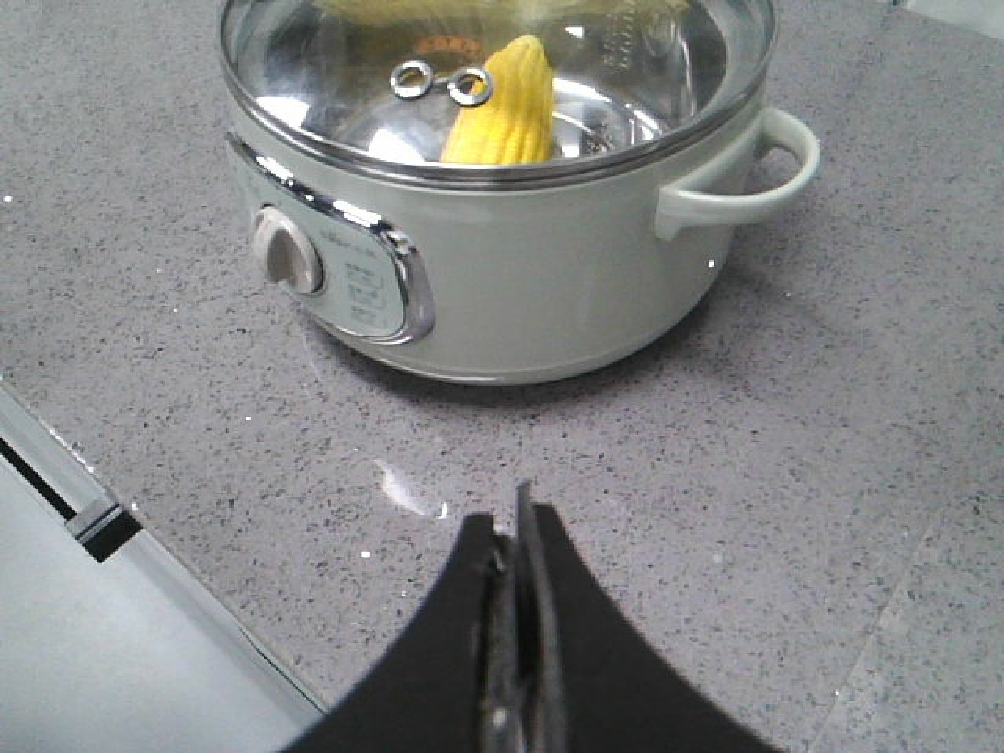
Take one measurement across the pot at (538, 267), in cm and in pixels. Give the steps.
Actual size ≈ 22.6 cm
Edge pixels: (240, 192), (800, 192)
Size in pixels = 800 - 240 = 560 px
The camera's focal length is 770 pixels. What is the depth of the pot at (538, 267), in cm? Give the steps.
Depth = focal length × actual size / size in pixels = 770 × 22.6 / 560 = 31.1 cm
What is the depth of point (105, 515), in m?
0.344
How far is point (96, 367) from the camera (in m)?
0.395
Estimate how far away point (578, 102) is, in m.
0.439
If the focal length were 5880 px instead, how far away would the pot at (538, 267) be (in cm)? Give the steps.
Depth = focal length × actual size / size in pixels = 5880 × 22.6 / 560 = 237.3 cm
